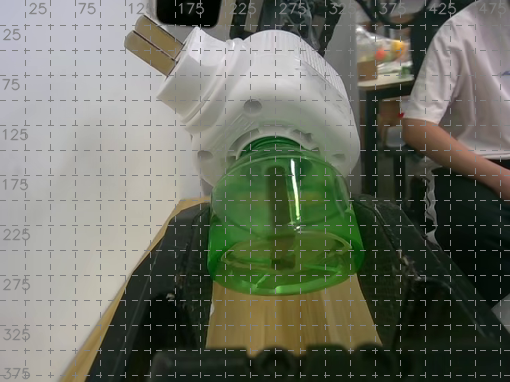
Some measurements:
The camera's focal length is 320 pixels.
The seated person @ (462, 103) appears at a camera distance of 890 mm.
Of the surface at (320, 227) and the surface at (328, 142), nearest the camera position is the surface at (320, 227).
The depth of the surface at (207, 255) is 80 mm.
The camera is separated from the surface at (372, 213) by 78 mm.
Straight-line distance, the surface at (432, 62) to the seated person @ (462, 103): 153 mm.
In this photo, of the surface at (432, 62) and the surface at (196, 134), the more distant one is the surface at (432, 62).
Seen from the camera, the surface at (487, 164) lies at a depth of 820 mm.
